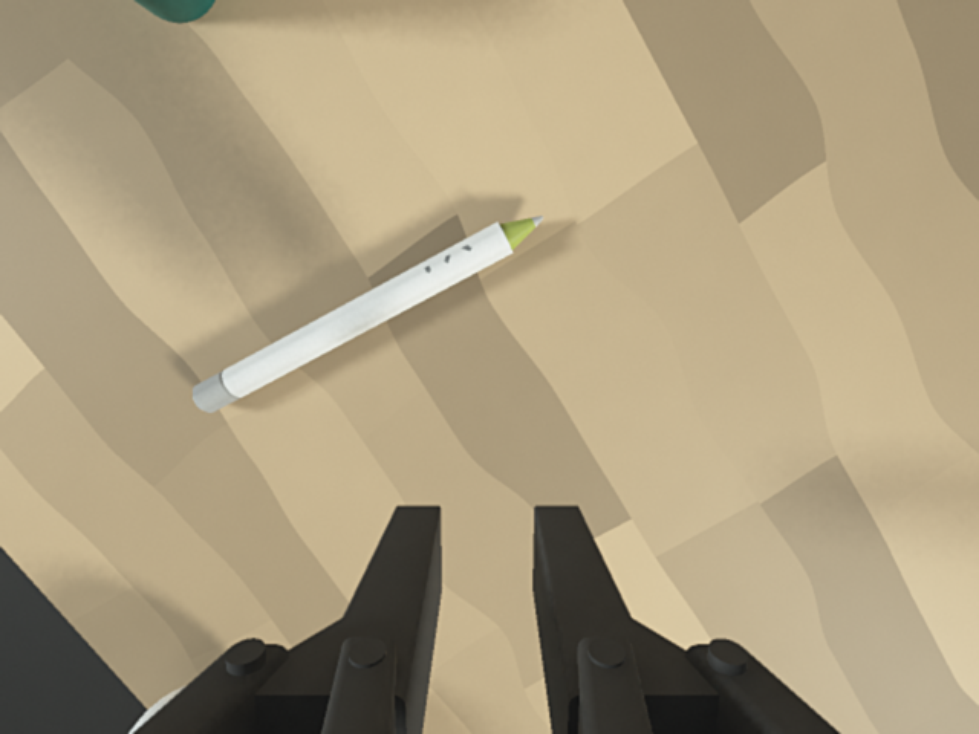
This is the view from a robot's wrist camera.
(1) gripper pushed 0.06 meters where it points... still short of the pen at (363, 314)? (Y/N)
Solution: N
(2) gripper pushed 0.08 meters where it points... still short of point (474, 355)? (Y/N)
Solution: N
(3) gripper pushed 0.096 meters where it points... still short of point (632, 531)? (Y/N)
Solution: N
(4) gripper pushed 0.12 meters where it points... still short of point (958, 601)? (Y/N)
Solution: N
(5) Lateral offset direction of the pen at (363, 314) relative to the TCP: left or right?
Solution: I'd say left.
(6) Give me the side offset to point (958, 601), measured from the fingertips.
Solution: Roughly 6.1 inches right.
